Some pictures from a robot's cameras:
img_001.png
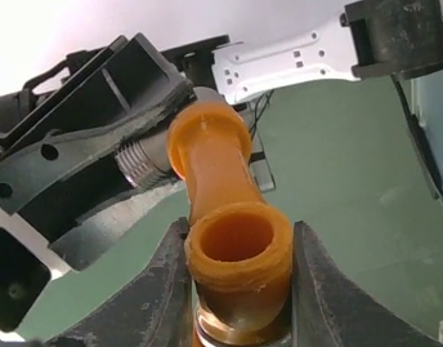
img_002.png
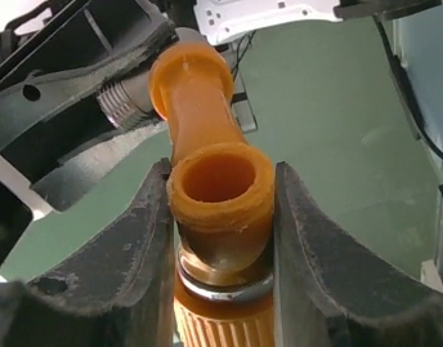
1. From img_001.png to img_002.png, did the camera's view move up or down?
Down
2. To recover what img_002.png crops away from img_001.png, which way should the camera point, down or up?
Up
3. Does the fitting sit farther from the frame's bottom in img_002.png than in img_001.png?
Yes
